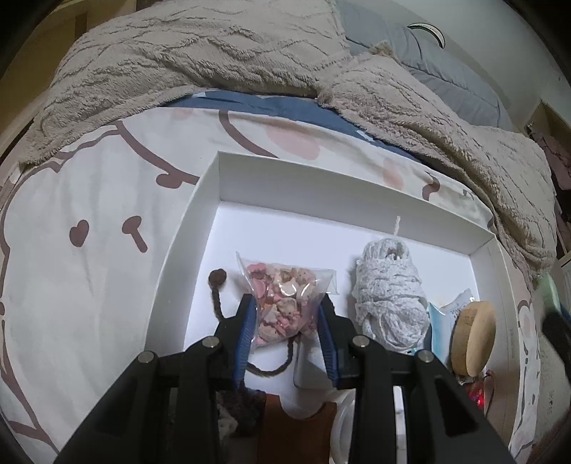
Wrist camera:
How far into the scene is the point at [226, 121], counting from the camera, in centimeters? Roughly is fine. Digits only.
22
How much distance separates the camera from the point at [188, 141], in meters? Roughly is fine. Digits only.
0.20
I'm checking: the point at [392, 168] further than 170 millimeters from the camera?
Yep
